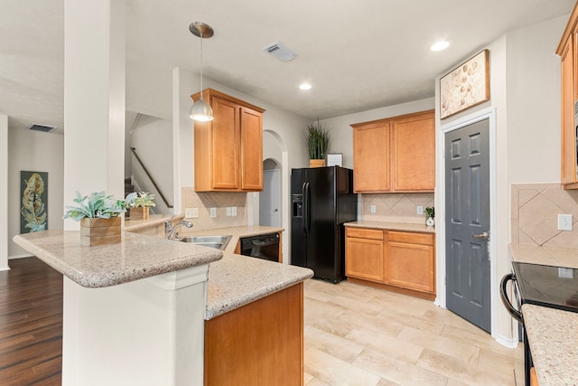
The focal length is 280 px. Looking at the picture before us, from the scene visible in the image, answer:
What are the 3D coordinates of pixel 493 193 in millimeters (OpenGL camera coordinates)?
(1825, 0, -2477)

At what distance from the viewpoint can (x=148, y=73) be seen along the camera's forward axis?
316 centimetres

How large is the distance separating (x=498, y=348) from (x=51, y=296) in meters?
5.00

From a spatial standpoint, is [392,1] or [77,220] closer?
[77,220]

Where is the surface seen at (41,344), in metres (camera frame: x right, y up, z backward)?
(-2.16, -1.32, -2.42)

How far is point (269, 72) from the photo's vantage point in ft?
10.3

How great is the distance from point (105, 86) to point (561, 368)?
210cm

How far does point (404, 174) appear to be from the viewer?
3795 mm

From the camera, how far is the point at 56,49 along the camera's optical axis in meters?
2.63

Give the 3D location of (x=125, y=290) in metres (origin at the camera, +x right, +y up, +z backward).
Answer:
(-0.60, -0.35, -1.01)

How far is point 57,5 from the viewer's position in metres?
2.00

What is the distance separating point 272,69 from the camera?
120 inches

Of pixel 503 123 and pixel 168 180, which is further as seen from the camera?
pixel 168 180

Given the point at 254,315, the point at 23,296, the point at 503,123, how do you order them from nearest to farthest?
the point at 254,315 < the point at 503,123 < the point at 23,296

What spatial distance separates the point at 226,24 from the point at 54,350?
3079 millimetres

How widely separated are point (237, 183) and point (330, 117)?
2.43 m

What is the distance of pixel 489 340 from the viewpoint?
8.00ft

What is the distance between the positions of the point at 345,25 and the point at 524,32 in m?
1.47

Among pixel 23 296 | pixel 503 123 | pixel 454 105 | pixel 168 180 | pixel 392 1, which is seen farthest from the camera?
pixel 168 180

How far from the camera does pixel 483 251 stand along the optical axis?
8.55ft

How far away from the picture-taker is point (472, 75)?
2.66 meters

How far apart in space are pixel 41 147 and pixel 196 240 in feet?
18.9

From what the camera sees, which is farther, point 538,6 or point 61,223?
point 61,223
